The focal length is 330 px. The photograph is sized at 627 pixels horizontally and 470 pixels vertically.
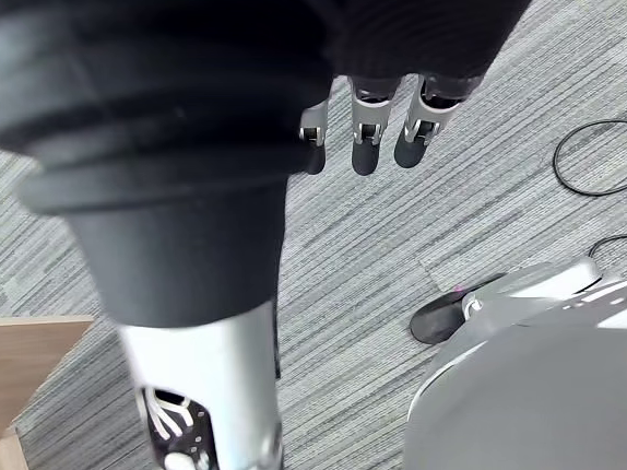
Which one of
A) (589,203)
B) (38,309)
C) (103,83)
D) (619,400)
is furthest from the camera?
(38,309)

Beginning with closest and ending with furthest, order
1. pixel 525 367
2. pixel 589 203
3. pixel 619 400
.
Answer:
pixel 619 400, pixel 525 367, pixel 589 203

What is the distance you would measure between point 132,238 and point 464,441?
10.9 cm

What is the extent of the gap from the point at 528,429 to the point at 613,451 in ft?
0.07

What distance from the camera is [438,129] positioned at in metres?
0.16

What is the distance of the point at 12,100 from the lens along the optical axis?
0.04 metres

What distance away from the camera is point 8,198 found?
0.93 meters

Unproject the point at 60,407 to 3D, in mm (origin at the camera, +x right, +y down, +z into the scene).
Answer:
(-617, 419, 778)

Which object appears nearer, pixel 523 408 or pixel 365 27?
pixel 365 27

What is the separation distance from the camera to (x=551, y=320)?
0.406 feet

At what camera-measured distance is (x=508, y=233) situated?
21.31 inches

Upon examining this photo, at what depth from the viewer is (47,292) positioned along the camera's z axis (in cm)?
82.7

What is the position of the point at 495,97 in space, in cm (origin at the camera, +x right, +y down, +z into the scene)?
(31.6, -23.9, 58.0)

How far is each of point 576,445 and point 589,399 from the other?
0.59 inches

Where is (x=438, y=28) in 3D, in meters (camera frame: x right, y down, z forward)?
(0.024, -0.039, 0.064)

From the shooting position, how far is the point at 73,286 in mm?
802

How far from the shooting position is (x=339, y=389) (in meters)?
0.58

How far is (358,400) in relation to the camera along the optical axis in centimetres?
56.8

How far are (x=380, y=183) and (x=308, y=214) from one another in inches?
5.89

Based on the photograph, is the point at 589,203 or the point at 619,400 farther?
the point at 589,203

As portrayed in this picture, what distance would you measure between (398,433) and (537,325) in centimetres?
51.4

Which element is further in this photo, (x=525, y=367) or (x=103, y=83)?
(x=525, y=367)

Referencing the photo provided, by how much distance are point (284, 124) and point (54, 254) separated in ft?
3.37
